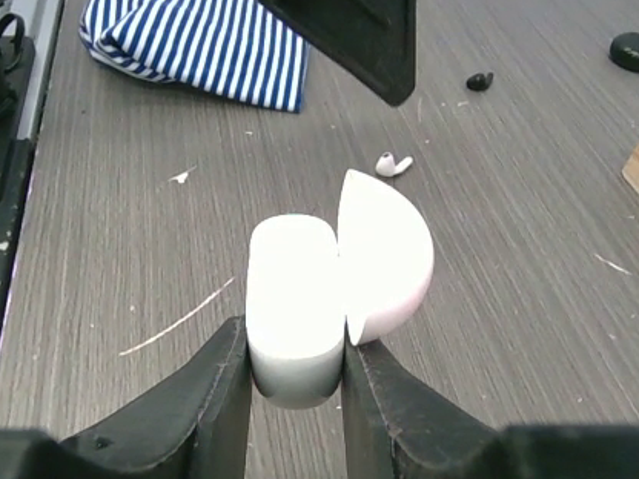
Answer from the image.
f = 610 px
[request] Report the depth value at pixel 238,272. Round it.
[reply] Depth: 36 centimetres.
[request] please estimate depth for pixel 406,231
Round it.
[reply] Pixel 406,231 sits about 13 centimetres away.
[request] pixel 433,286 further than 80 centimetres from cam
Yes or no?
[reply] No
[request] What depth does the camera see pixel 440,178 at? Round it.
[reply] That's 44 centimetres.
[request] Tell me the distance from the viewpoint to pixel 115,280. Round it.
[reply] About 35 centimetres from the camera.
